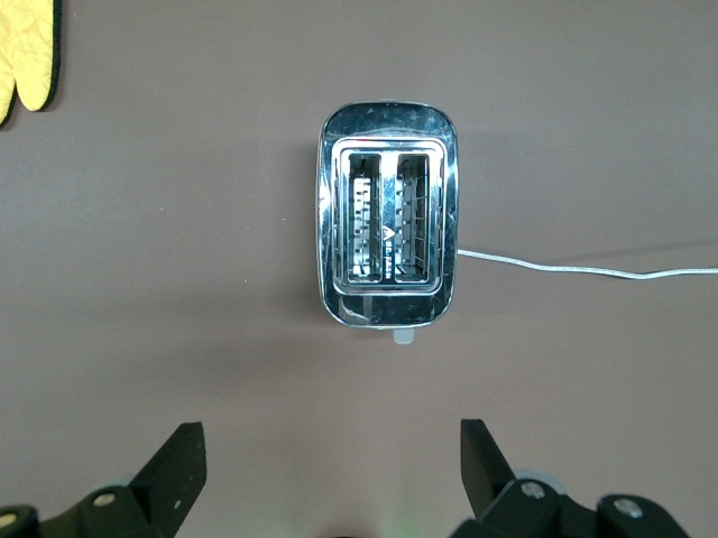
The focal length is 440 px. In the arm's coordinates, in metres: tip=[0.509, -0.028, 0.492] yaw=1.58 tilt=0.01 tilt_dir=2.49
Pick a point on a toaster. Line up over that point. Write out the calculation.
Toaster: at (388, 212)
Going straight down, the gripper lands at: (348, 293)
Error right in the image ≈ 0.046 m
Error up in the image ≈ 0.088 m
Image right, in the arm's axes = (cos(yaw), sin(yaw)) = (cos(1.58), sin(1.58)) = (-0.009, 1.000)
Image up, in the arm's axes = (-sin(yaw), cos(yaw)) = (-1.000, -0.009)
Move = error right * image right + error up * image up = 0.046 * (-0.009, 1.000) + 0.088 * (-1.000, -0.009) = (-0.088, 0.045) m
Goal = tip + move = (0.509, -0.028) + (-0.088, 0.045) = (0.421, 0.017) m
Distance to move = sqrt((-0.088)^2 + 0.045^2) = 0.099 m
Lined up already (within 0.02 m)? 0.099 >= 0.02, so no
